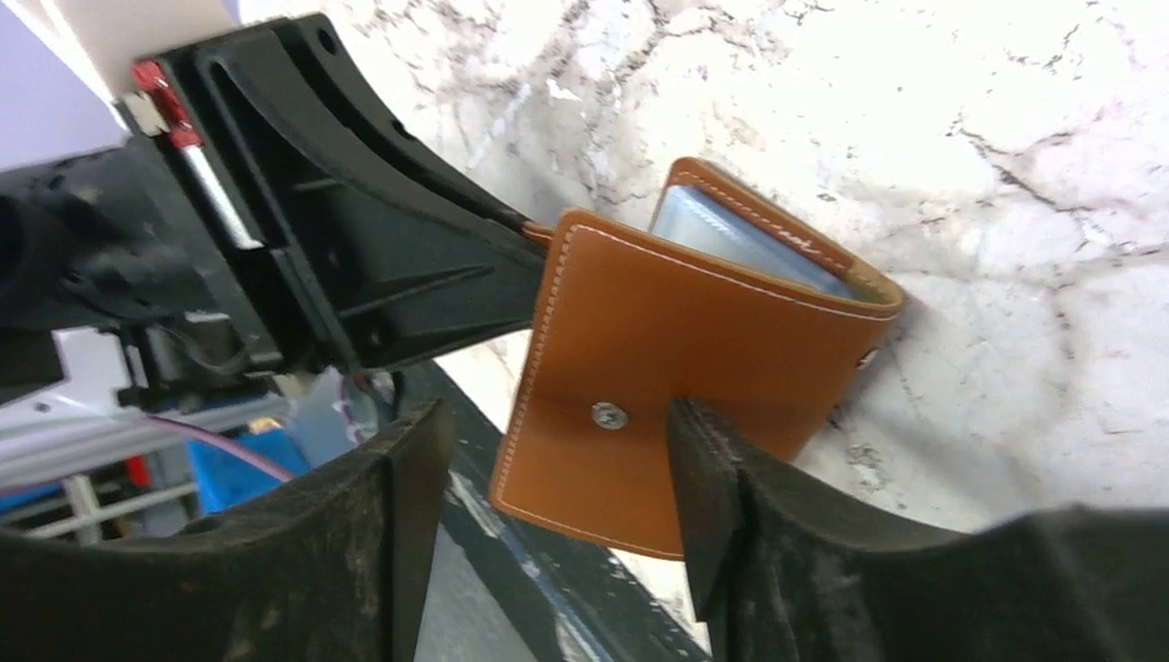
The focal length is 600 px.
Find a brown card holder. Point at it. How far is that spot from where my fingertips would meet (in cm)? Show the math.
Where the fingertips would meet: pixel (561, 409), depth ≈ 14.9 cm
Brown card holder: pixel (667, 324), depth ≈ 13.1 cm
Ahead = object depth − fingertip depth = 13.1 − 14.9 = -1.8 cm
Right of the fingertips ≈ 2.4 cm
Down from the fingertips ≈ -2.1 cm
Total distance = √(ahead² + right² + down²) = √((-1.8)² + 2.4² + (-2.1)²) = 3.7 cm
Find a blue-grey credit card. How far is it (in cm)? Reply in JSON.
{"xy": [695, 221], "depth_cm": 15.9}
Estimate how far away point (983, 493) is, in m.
0.134
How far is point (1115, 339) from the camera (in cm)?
11.0
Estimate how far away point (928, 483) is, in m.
0.144
